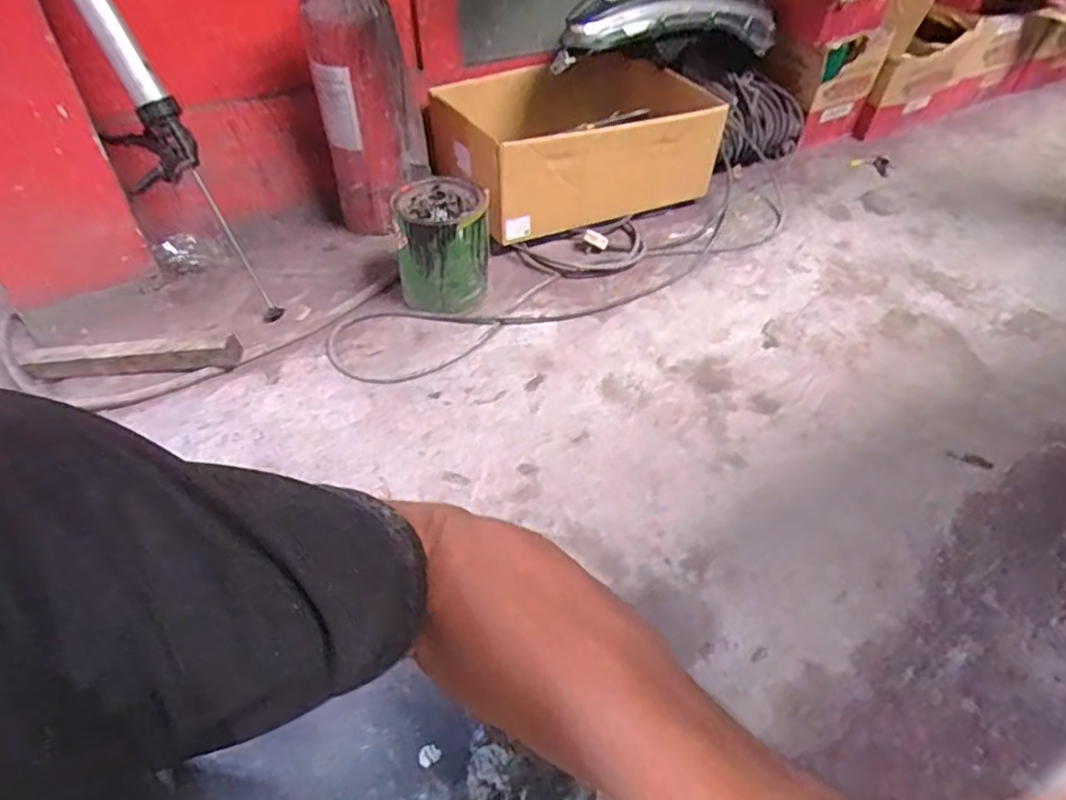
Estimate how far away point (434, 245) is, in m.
1.08
